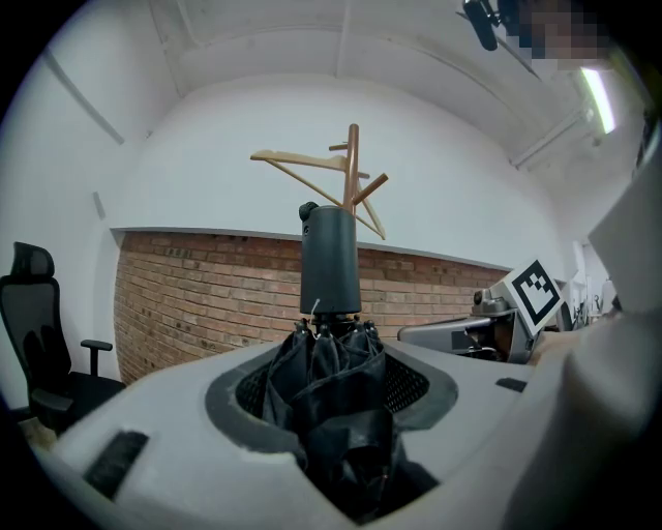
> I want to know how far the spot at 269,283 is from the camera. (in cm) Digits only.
72
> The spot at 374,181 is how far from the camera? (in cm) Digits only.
31
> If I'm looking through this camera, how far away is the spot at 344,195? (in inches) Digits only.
14
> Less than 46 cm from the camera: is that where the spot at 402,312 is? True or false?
false
